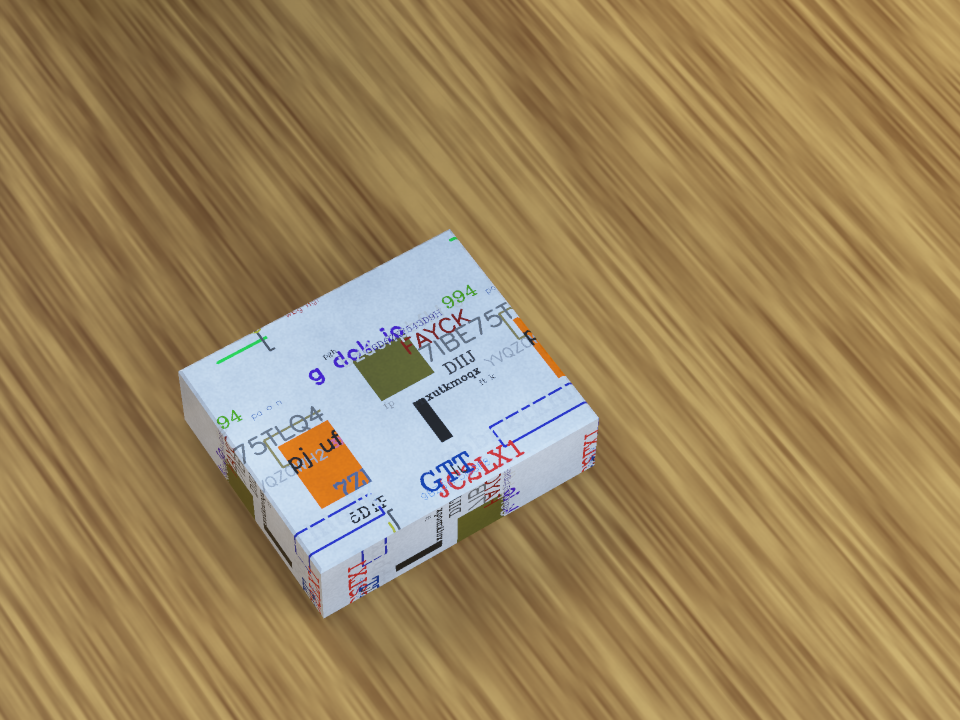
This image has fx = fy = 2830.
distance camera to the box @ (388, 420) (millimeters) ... 742
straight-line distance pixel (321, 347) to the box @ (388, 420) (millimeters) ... 29
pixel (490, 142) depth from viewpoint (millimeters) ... 824
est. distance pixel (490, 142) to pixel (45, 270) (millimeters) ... 134
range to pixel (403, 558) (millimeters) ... 740
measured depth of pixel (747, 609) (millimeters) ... 743
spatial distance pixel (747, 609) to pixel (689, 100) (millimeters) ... 169
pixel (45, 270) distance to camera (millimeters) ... 798
